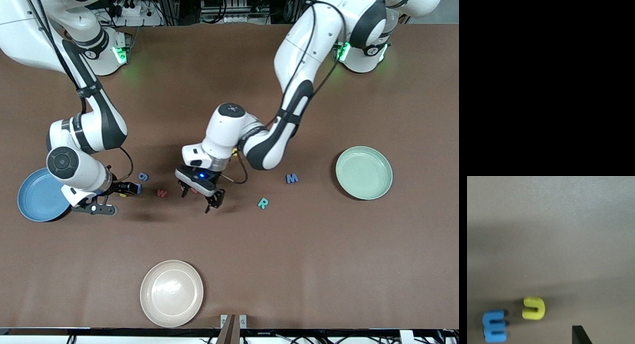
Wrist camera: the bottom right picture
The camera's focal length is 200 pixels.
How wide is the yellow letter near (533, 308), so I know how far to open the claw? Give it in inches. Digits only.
0.9
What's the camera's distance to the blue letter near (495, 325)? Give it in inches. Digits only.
8.6
